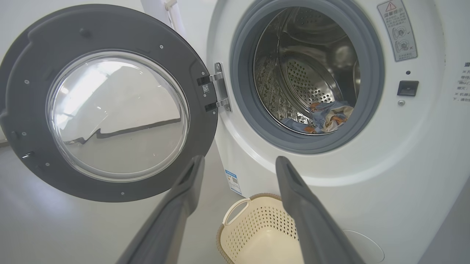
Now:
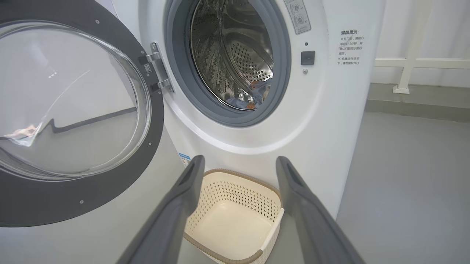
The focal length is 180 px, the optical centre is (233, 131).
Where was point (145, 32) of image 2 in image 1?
[212, 53]
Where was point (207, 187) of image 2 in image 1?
[253, 211]
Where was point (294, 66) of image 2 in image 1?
[386, 95]
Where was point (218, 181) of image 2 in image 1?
[266, 206]
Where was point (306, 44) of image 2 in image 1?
[408, 72]
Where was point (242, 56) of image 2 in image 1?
[298, 74]
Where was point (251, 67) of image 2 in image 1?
[307, 86]
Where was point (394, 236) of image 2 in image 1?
out of view
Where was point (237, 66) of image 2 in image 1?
[291, 85]
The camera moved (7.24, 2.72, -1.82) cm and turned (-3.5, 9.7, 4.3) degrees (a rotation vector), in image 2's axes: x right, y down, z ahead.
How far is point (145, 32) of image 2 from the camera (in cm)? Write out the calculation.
Match in image 1: (212, 53)
Lens distortion: small
Without the rotation = (212, 53) rotated by (3.5, -9.7, -4.3) degrees = (172, 39)
Shift in x = 172 - 145 = 27 px
Pixels from centre = 172 - 233 = -61 px
Depth = (focal length × move right - pixels from centre × move ahead) / shift = (180 × 7.24 - (-61) × (-1.82)) / 27 = (1303.2 - 111.02) / 27 = 1192.18 / 27 = 44.2 cm
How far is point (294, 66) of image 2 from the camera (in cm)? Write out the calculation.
Match in image 1: (386, 95)
Lens distortion: too large to triangulate
Estimated depth ≈ 31.0 cm
